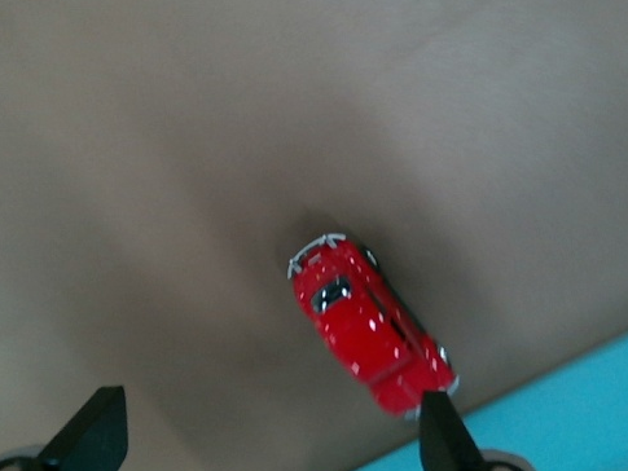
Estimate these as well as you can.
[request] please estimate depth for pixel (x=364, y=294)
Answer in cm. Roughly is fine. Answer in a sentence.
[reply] That's 25 cm.
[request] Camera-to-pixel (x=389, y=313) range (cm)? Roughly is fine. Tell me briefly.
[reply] Maybe 26 cm.
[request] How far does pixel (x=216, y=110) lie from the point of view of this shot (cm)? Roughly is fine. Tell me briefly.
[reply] Close to 27 cm.
